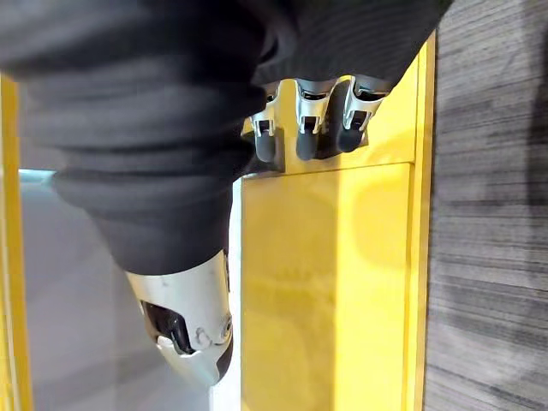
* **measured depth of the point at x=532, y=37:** 0.454 m
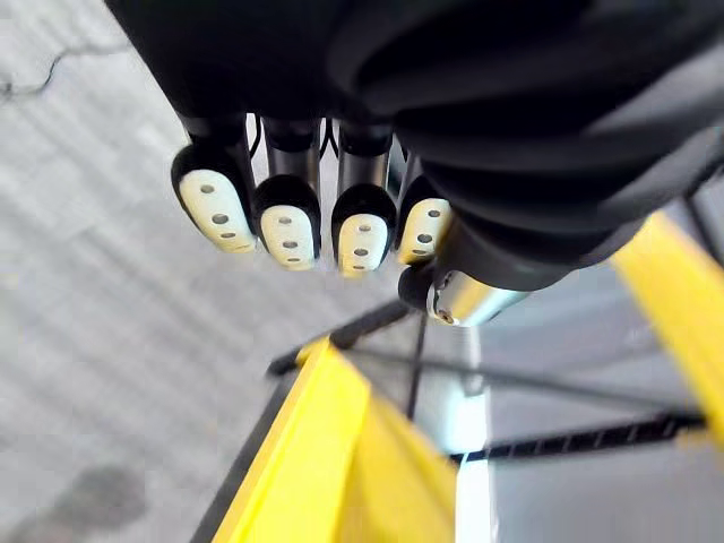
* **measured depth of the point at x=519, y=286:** 0.093 m
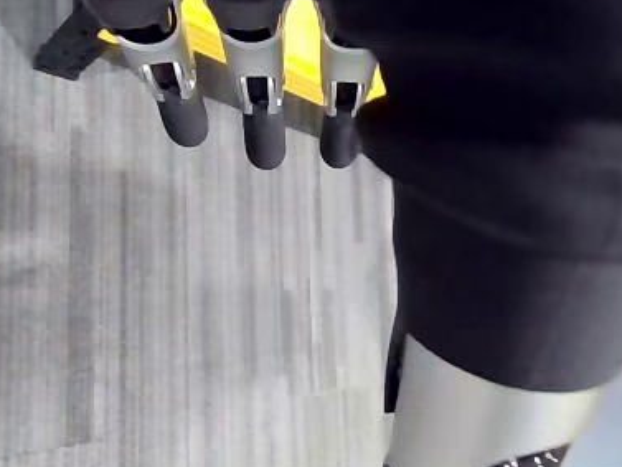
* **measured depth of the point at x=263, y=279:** 0.768 m
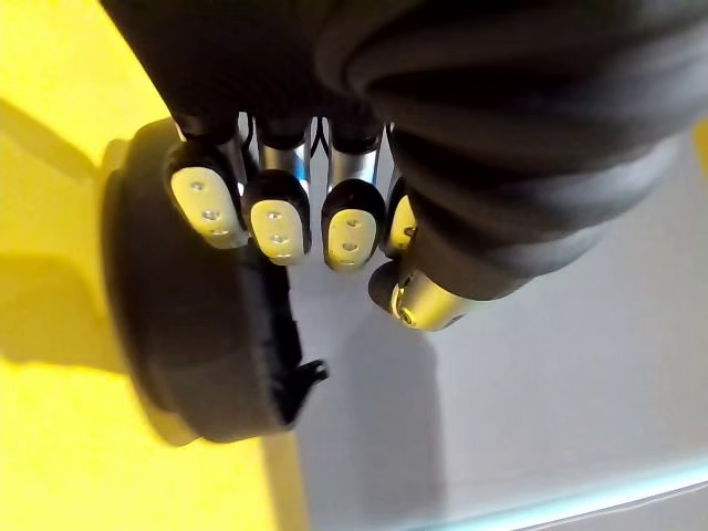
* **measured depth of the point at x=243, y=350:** 0.116 m
